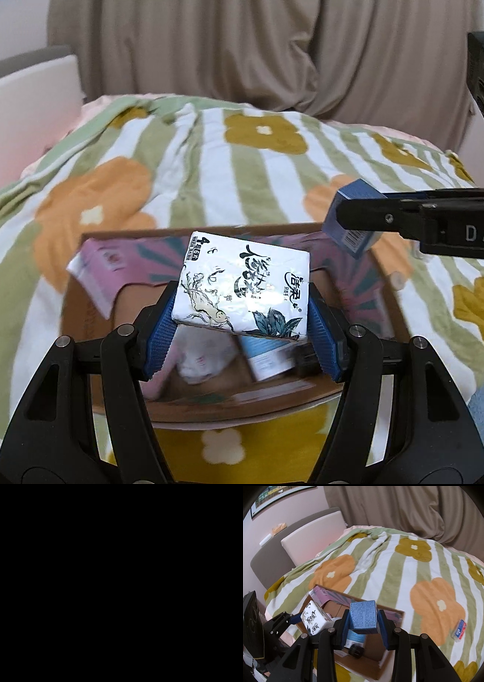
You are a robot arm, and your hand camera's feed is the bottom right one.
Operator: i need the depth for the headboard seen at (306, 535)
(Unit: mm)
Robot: Roughly 551 mm.
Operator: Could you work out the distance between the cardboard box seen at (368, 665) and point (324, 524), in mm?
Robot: Roughly 965 mm in a straight line.
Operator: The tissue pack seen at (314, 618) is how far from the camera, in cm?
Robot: It's roughly 14 cm from the lens.
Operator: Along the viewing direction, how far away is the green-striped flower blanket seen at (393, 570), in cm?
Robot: About 40 cm.
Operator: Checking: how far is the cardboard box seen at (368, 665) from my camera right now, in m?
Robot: The cardboard box seen at (368, 665) sits about 0.17 m away.
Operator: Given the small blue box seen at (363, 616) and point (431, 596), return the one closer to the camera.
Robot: Should be the small blue box seen at (363, 616).
